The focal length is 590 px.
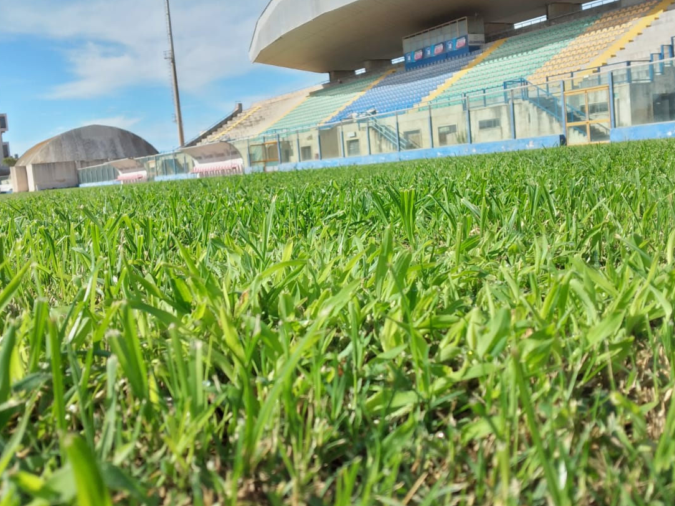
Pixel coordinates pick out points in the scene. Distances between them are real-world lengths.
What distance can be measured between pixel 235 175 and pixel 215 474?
924cm

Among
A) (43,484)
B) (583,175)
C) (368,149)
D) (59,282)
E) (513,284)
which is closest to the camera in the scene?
(43,484)

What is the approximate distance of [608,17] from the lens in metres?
25.1

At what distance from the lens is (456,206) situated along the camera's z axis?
80.2 inches

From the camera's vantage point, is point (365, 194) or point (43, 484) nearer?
point (43, 484)

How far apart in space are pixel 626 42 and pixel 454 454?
972 inches

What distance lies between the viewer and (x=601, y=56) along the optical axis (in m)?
21.3

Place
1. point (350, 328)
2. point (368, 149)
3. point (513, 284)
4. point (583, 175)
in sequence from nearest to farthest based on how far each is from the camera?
1. point (350, 328)
2. point (513, 284)
3. point (583, 175)
4. point (368, 149)

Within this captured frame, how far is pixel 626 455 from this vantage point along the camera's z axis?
2.08 feet

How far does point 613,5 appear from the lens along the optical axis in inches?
1022

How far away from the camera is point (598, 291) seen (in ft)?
3.42

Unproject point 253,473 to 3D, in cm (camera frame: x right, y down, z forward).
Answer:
(-9, 23, 63)

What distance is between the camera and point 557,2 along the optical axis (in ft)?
106

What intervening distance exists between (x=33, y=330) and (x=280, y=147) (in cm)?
2202

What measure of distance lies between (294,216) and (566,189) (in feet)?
3.48

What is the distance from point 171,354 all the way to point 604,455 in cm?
50

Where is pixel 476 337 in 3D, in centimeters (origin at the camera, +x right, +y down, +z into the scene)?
(19, 11, 82)

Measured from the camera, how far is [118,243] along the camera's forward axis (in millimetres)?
1721

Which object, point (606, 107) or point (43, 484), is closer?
point (43, 484)

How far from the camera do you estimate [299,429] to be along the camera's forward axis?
2.15 ft

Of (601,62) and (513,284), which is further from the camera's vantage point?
(601,62)

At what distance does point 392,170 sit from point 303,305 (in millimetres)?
5187

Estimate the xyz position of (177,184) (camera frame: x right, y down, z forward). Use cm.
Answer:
(-190, -82, 702)
